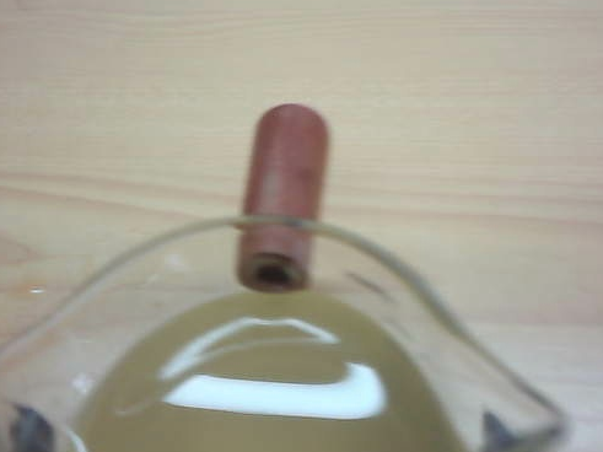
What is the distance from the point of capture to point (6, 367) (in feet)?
0.47

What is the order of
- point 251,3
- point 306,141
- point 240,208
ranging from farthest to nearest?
1. point 251,3
2. point 240,208
3. point 306,141

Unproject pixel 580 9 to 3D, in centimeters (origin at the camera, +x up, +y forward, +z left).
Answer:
(10.2, 25.8, -13.1)

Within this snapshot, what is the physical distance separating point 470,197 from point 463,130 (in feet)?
0.11

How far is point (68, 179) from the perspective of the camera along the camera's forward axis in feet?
0.63

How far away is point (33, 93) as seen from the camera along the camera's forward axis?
9.17 inches

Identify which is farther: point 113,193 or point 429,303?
point 113,193

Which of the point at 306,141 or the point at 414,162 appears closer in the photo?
the point at 306,141

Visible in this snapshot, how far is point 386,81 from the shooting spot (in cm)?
22.3

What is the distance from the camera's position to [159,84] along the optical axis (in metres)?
0.23

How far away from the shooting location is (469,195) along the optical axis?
17.3cm

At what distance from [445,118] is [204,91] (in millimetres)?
96

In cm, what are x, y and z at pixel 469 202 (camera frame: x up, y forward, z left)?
(0.7, 17.1, -5.2)

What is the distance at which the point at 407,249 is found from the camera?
15.9 centimetres

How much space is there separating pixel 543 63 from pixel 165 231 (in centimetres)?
16.6

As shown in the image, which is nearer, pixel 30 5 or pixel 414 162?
pixel 414 162

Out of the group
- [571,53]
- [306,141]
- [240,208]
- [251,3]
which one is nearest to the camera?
[306,141]

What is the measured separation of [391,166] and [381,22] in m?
0.11

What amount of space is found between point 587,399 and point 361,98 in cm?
13.3

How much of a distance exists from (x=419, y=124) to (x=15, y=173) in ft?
0.47

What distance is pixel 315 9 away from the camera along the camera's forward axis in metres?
0.28

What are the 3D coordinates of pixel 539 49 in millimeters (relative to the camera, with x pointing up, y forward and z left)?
(75, 234, -101)

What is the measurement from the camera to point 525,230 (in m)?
0.16
